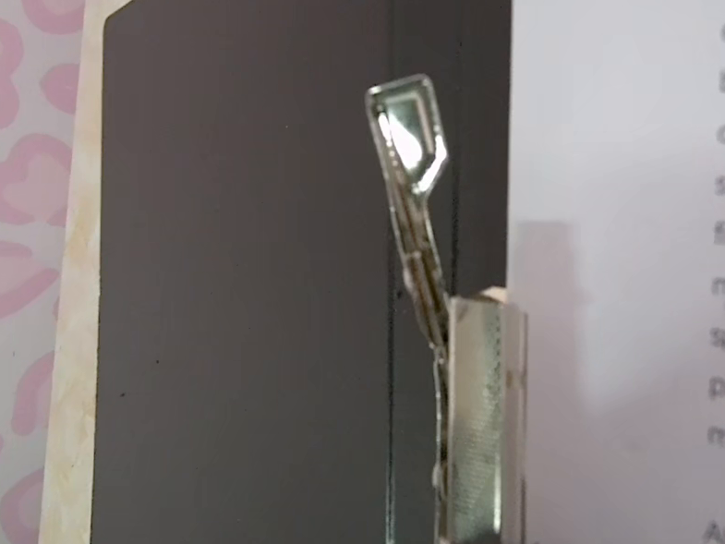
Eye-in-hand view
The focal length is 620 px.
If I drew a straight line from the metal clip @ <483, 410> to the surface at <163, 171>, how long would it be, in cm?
20.5 cm
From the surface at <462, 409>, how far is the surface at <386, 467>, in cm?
5.3 cm
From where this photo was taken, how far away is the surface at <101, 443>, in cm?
32.6 cm
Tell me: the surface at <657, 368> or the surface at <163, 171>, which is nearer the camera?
The surface at <657, 368>
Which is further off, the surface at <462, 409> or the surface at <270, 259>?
The surface at <270, 259>
